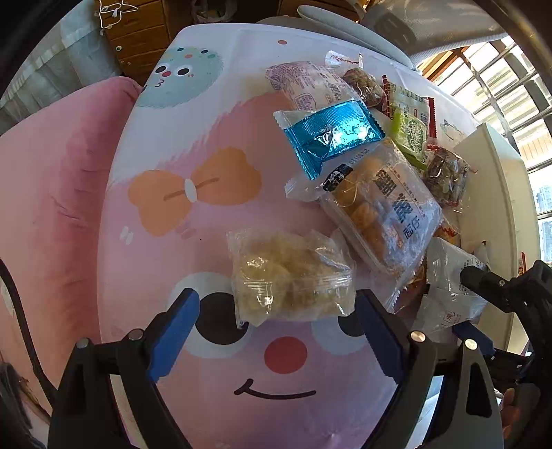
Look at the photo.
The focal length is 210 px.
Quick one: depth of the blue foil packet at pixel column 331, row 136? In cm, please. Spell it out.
Twelve centimetres
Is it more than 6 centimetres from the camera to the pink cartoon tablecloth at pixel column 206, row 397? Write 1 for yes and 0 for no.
1
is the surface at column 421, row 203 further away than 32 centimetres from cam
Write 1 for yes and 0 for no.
0
